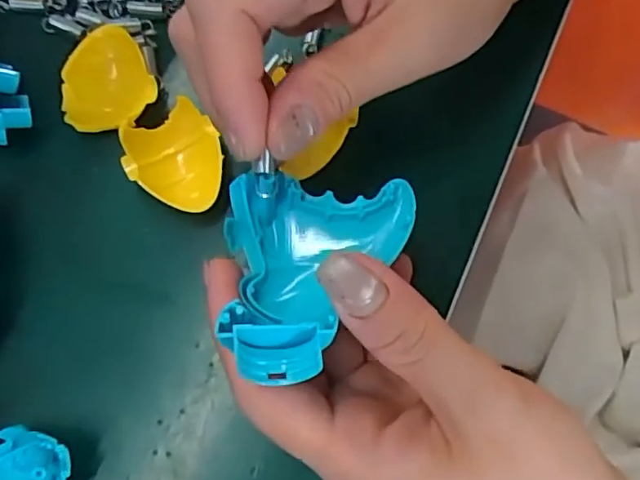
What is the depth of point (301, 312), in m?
0.16
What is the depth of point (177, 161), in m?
0.23
